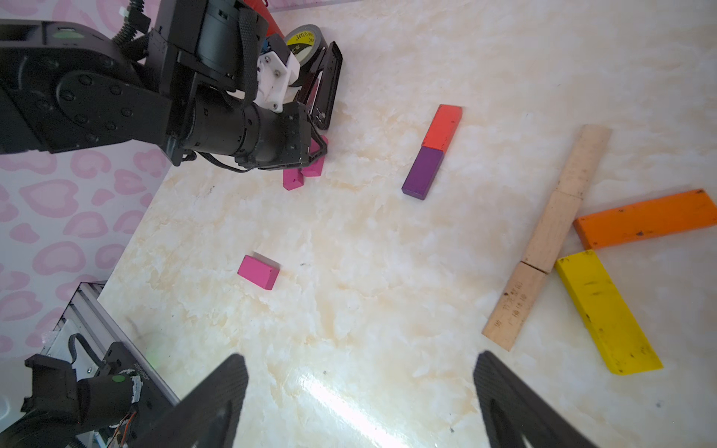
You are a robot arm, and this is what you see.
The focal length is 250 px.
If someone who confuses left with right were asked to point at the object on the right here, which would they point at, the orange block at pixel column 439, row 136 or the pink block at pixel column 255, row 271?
the pink block

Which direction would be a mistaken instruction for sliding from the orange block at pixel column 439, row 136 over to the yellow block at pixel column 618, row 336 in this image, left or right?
left

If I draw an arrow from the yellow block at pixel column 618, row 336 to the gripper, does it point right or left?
left

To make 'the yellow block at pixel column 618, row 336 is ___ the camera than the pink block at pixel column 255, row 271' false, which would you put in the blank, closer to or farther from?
farther from

